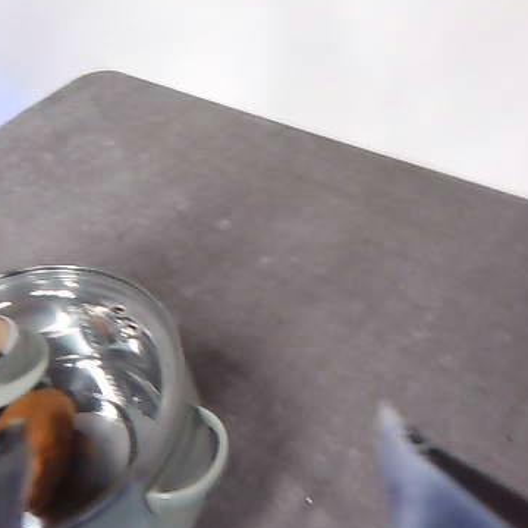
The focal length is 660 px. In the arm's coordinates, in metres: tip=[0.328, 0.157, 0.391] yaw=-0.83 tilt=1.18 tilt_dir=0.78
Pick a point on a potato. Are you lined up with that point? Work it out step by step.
Potato: pixel (40, 437)
Where the gripper would land if it went straight down: below the image
Gap right in the image ≈ -0.141 m
Gap up in the image ≈ 0.202 m
Image right, in the arm's axes = (cos(yaw), sin(yaw)) = (cos(-0.83), sin(-0.83)) = (0.675, -0.738)
Image up, in the arm's axes = (-sin(yaw), cos(yaw)) = (0.738, 0.675)
Move = gap right * image right + gap up * image up = -0.141 * (0.675, -0.738) + 0.202 * (0.738, 0.675) = (0.054, 0.240) m
Goal = tip + move = (0.328, 0.157) + (0.054, 0.240) = (0.382, 0.397) m
Distance to move = sqrt(0.054^2 + 0.240^2) = 0.246 m
Lined up (within 0.02 m)? 0.246 >= 0.02, so no
